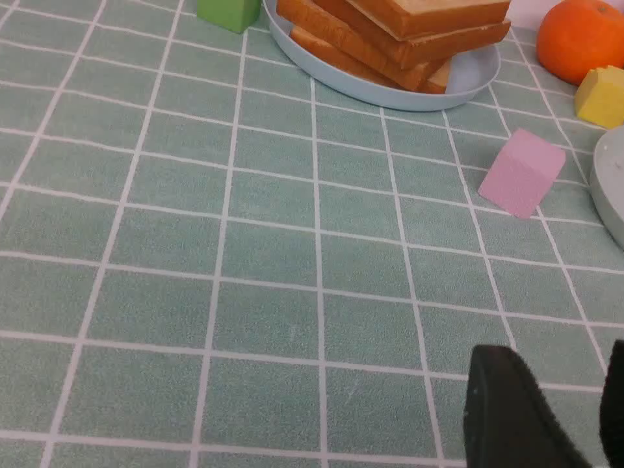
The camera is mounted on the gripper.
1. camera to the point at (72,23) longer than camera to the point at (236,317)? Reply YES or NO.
YES.
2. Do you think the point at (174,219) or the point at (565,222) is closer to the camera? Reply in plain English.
Looks like the point at (174,219).
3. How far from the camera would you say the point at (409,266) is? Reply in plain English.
About 0.300 m from the camera.
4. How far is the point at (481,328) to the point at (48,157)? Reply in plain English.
0.226 m
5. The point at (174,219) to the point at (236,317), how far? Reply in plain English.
It comes to 0.062 m.
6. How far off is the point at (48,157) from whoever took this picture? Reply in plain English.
Close to 0.292 m.
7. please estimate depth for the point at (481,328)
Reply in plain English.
Depth: 0.282 m.
